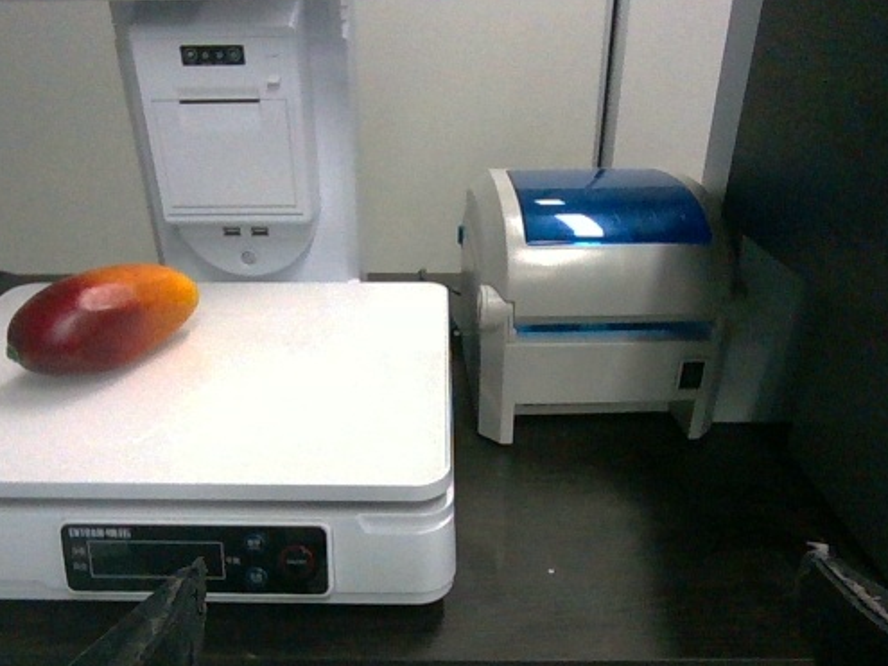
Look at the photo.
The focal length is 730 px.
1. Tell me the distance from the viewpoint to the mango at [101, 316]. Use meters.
0.414 meters
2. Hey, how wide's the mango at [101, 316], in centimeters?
6.0 centimeters
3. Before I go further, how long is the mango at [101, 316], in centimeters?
11.6 centimeters
